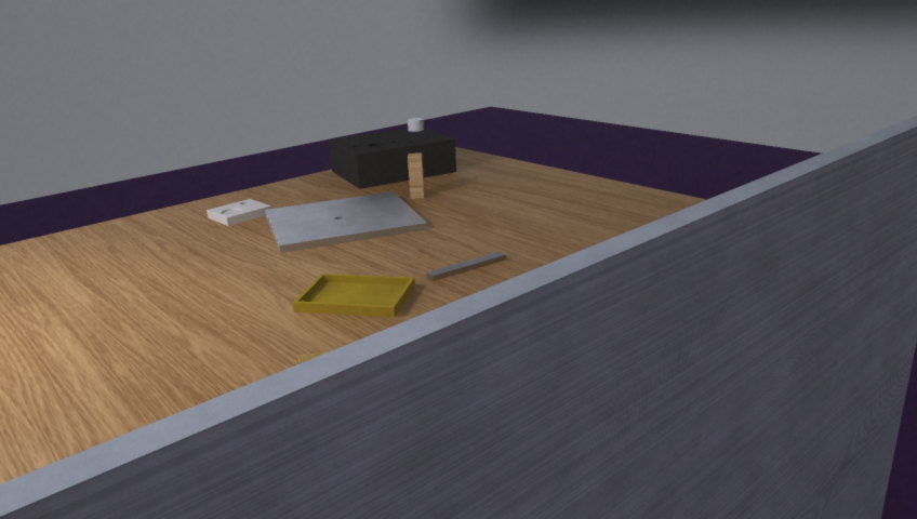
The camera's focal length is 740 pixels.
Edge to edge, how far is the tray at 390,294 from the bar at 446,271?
0.9 inches

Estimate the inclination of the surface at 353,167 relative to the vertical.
0 degrees

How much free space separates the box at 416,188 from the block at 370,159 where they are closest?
3.4 inches

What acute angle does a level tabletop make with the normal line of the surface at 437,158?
0 degrees

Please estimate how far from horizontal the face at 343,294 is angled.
0 degrees

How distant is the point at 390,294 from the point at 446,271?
3.1 inches

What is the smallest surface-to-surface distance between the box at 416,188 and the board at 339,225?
0.8 inches

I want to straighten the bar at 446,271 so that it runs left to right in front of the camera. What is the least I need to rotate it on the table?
33 degrees

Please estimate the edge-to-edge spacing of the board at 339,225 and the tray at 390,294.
4.9 inches

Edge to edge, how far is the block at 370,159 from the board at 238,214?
6.6 inches

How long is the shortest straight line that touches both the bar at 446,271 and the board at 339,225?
5.8 inches

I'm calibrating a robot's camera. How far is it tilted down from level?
21 degrees

